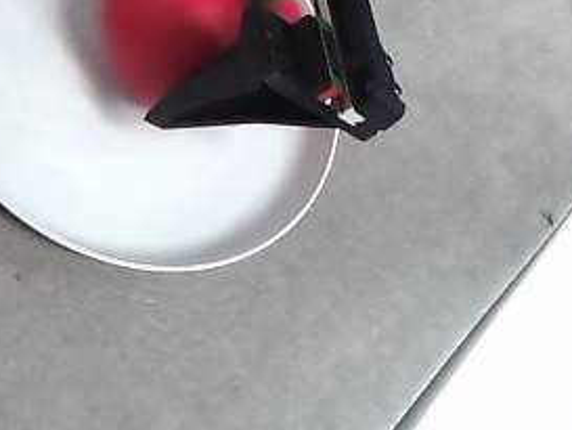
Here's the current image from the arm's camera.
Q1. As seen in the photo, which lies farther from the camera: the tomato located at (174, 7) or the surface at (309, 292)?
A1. the surface at (309, 292)

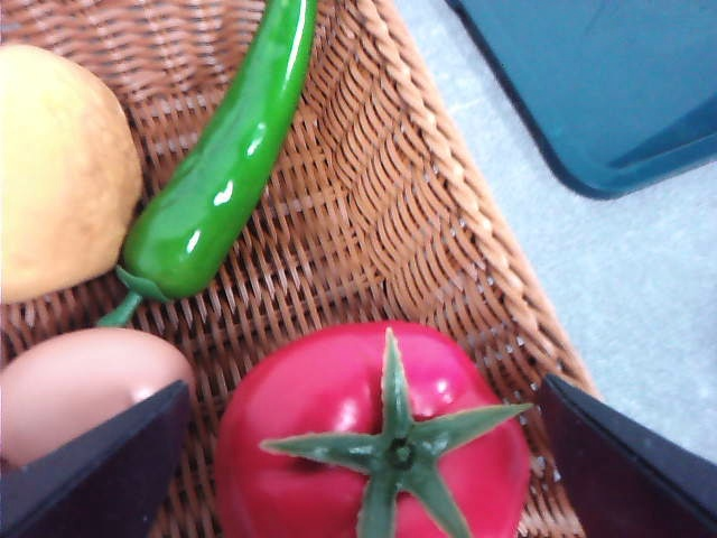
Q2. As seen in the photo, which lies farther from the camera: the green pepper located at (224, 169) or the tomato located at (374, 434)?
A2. the green pepper

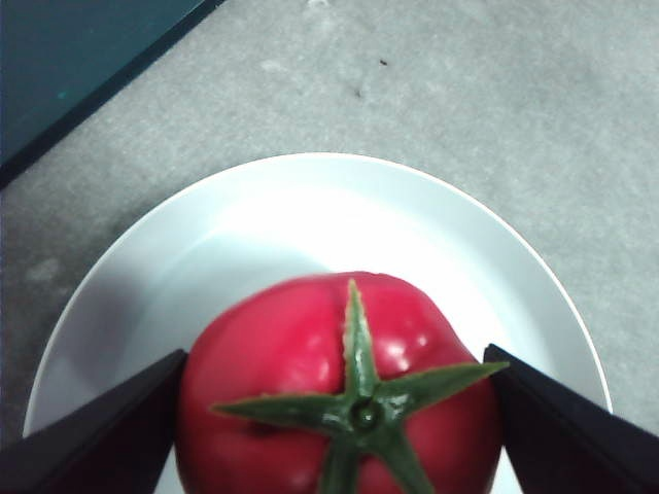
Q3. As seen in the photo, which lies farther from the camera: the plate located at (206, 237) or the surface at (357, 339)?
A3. the plate located at (206, 237)

